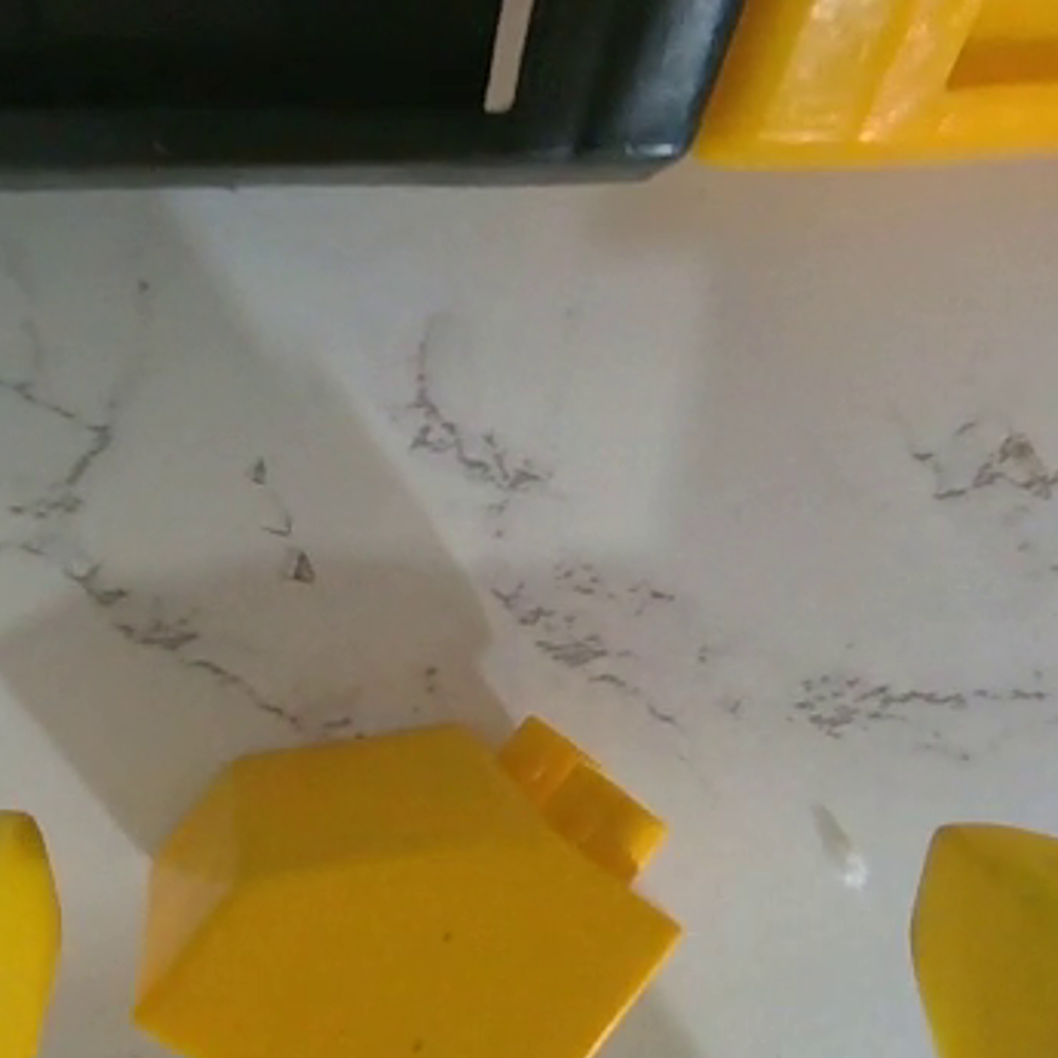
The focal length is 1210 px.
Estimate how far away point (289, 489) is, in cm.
11.5
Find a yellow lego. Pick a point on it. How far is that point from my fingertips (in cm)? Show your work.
Where the fingertips would meet: at (486, 884), depth ≈ 9.5 cm
Yellow lego: at (400, 961), depth ≈ 8.8 cm
Forward = object depth − fingertip depth = 8.8 − 9.5 = -0.7 cm
Right of the fingertips ≈ -0.6 cm
Down from the fingertips ≈ 0.4 cm
Distance = √(forward² + right² + down²) = √((-0.7)² + (-0.6)² + 0.4²) = 1.0 cm
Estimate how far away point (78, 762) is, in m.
0.11
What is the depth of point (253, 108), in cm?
8.0
